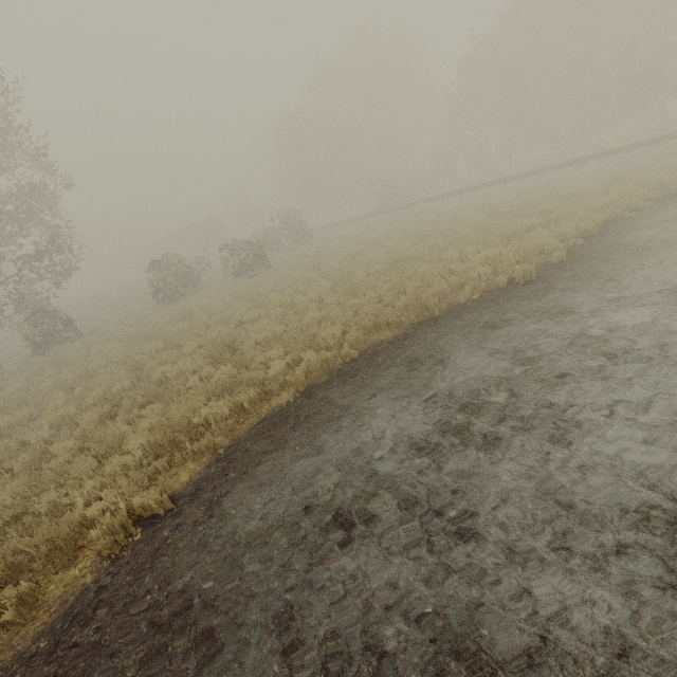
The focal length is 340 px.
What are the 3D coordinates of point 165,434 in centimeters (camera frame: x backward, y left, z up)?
(-579, 296, -164)

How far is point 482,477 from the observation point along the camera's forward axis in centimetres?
389

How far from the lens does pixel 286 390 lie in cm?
706

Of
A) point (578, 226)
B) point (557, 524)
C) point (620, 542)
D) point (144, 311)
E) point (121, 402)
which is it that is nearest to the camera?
point (620, 542)

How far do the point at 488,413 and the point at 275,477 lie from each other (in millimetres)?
3174

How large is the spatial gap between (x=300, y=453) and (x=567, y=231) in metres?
10.1

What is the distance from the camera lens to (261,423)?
20.5 feet

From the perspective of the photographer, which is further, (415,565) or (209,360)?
(209,360)

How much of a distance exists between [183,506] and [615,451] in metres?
5.54

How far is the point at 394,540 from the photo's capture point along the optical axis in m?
3.54

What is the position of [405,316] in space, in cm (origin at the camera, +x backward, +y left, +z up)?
(-824, -164, 53)

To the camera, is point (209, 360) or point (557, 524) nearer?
point (557, 524)

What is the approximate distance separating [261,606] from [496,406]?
3.77m

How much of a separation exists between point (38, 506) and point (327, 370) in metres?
5.22

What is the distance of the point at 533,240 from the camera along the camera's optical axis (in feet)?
30.9

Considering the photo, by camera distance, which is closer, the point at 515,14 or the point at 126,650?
the point at 126,650

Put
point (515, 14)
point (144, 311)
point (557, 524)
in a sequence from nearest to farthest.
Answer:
1. point (557, 524)
2. point (144, 311)
3. point (515, 14)

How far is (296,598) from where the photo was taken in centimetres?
330

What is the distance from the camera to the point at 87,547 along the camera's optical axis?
186 inches

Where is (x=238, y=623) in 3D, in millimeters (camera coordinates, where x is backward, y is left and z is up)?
(-3248, 959, -2735)

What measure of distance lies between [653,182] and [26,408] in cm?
2140

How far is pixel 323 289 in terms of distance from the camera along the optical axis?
12.0 meters
